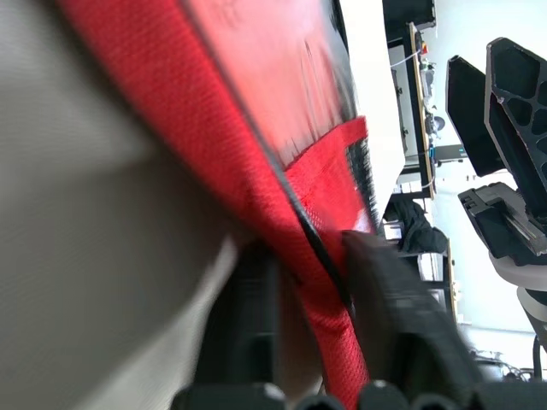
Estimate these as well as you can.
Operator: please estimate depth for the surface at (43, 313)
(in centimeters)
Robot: about 7.2 cm
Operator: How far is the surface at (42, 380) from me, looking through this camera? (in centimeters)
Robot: about 7.2 cm
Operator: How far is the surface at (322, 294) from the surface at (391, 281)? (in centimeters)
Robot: about 2.2 cm
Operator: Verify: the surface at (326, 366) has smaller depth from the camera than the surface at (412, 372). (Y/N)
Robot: N
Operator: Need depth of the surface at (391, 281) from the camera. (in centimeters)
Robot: about 7.0 cm
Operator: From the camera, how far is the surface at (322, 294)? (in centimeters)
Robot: about 8.7 cm
